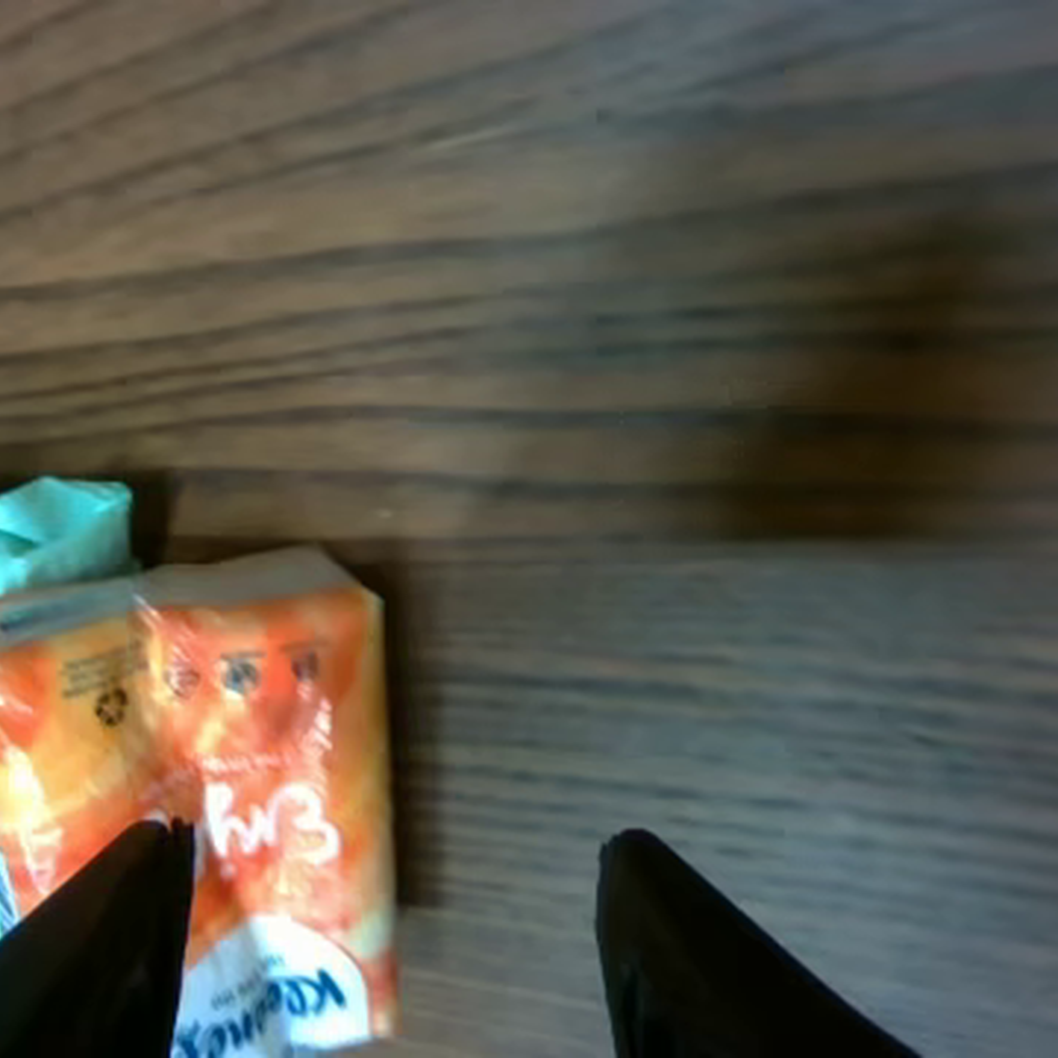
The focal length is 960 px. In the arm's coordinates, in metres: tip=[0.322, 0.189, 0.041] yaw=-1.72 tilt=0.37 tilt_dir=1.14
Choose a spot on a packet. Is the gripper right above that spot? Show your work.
Packet: pixel (168, 689)
Going straight down, the gripper lands at: (519, 662)
Offset right in the image ~ -0.037 m
Offset up in the image ~ 0.006 m (as if seen from straight overhead; perspective puts the point's pixel below the landing spot)
Image right, in the arm's axes = (cos(yaw), sin(yaw)) = (cos(-1.72), sin(-1.72)) = (-0.149, -0.989)
Image up, in the arm's axes = (-sin(yaw), cos(yaw)) = (0.989, -0.149)
Move = offset right * image right + offset up * image up = -0.037 * (-0.149, -0.989) + 0.006 * (0.989, -0.149) = (0.011, 0.036) m
New position = tip + move = (0.322, 0.189) + (0.011, 0.036) = (0.333, 0.225) m
Distance to move = sqrt(0.011**2 + 0.036**2) = 0.038 m
Lined up (within 0.02 m)? 0.038 >= 0.02, so no
